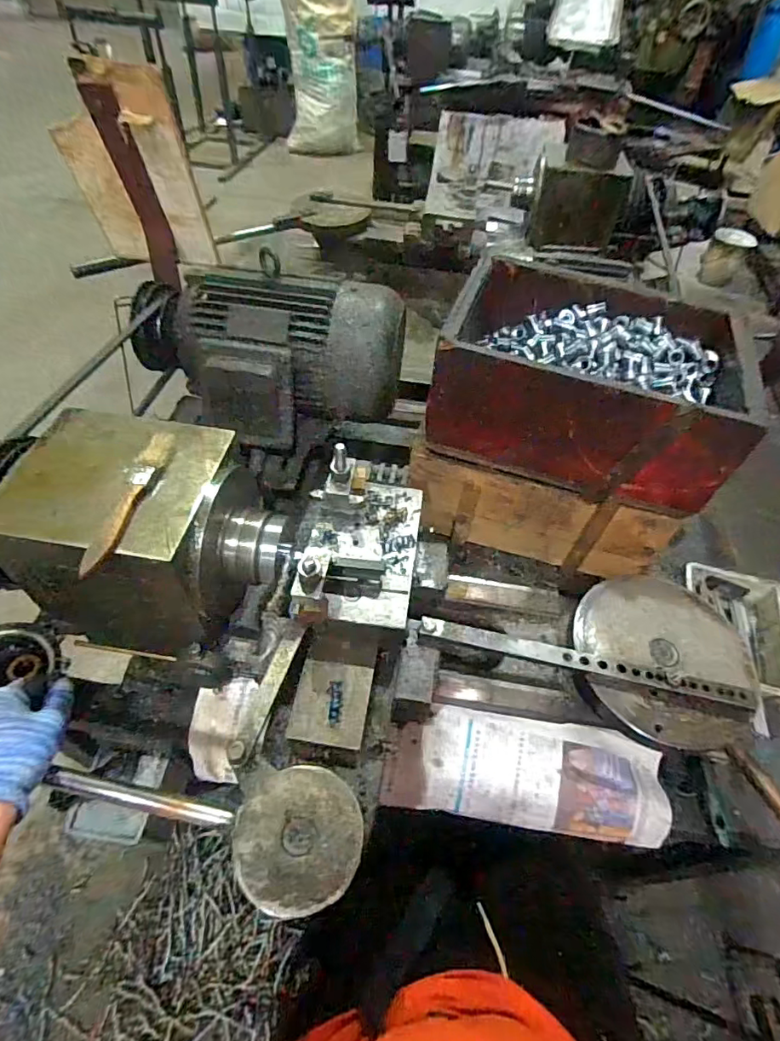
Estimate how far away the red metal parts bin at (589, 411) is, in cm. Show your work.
Edges: (436, 342), (762, 436)
Real span parallel to the image plane ≈ 43.5 cm
Span in the image = sqrt((762 - 436)^2 + (436 - 342)^2) = 339 px
Focal length ≈ 510 px
Depth = focal length * real span / span in the image = 510 * 43.5 / 339 = 65.4 cm
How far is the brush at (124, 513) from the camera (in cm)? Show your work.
Edges: (166, 432), (83, 578)
Real span parallel to the image plane ≈ 13.8 cm
Span in the image = sqrt((166 - 83)^2 + (578 - 432)^2) = 168 px
Depth = focal length * real span / span in the image = 510 * 13.8 / 168 = 41.9 cm
